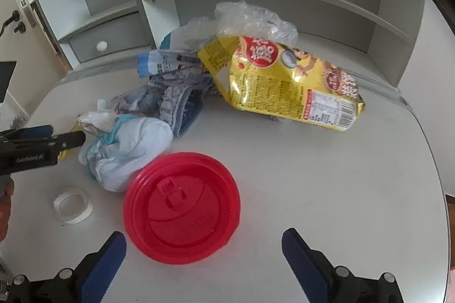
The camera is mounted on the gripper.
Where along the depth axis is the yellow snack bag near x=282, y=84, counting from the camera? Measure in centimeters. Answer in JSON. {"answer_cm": 12.9}
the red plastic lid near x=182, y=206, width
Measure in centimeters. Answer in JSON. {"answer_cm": 8.7}
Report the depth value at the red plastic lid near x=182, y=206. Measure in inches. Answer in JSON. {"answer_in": 5.7}
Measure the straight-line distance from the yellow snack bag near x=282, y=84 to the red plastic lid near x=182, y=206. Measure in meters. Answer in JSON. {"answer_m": 0.124}
